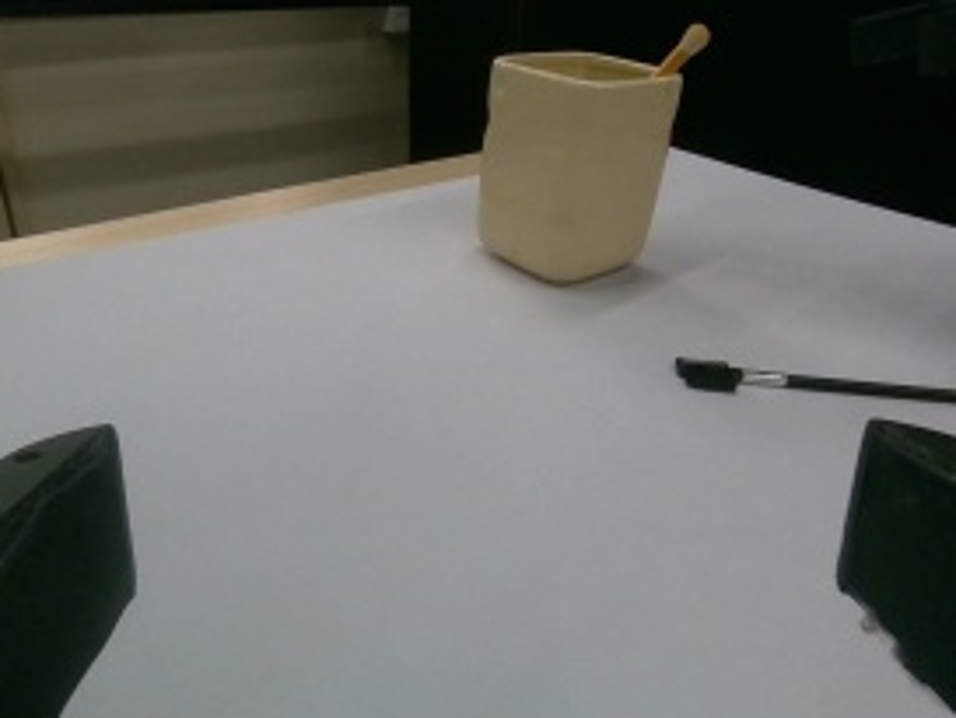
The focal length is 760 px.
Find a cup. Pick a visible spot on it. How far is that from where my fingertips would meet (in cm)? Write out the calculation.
Where the fingertips would meet: pixel (475, 453), depth: about 11.4 cm
Cup: pixel (583, 106), depth: about 37.5 cm
Forward = object depth - fingertip depth = 37.5 - 11.4 = 26.1 cm
Right of the fingertips: about 7.6 cm
Down from the fingertips: about -15.4 cm
Total distance = sqrt(forward^2 + right^2 + down^2) = sqrt(26.1^2 + 7.6^2 + (-15.4)^2) = 31.2 cm
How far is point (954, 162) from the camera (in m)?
0.834
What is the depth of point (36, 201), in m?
1.432
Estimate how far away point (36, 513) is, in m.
0.074
